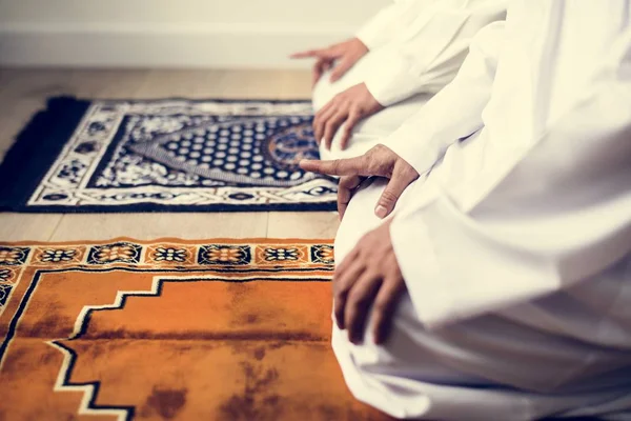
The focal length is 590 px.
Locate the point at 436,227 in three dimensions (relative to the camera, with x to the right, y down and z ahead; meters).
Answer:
(0.14, 0.02, 0.68)

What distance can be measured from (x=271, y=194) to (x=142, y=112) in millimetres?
658

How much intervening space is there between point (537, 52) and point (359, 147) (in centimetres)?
49

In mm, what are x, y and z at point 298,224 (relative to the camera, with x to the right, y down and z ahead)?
(-37, 30, 1264)

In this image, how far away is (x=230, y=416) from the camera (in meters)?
0.79

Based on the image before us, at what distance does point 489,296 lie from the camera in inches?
25.1

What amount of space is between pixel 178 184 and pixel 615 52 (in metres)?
1.02

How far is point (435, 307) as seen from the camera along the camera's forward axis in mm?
657

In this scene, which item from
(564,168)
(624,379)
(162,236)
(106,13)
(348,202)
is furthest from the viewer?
(106,13)

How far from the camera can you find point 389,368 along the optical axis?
0.75 m

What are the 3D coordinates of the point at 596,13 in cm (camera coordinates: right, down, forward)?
(32, -22, 67)

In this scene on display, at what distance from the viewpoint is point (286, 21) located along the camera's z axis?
2.23 metres

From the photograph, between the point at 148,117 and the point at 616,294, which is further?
the point at 148,117

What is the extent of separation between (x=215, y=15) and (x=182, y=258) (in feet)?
4.44

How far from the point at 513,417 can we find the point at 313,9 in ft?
5.94

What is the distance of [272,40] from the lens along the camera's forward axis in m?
2.24

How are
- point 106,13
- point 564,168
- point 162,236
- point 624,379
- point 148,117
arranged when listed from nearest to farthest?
point 564,168, point 624,379, point 162,236, point 148,117, point 106,13

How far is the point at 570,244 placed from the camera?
0.62 meters

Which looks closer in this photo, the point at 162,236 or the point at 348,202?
the point at 348,202

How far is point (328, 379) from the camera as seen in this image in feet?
2.80

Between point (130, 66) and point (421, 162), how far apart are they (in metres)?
1.65

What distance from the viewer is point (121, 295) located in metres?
1.02

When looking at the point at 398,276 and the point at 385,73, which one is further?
the point at 385,73
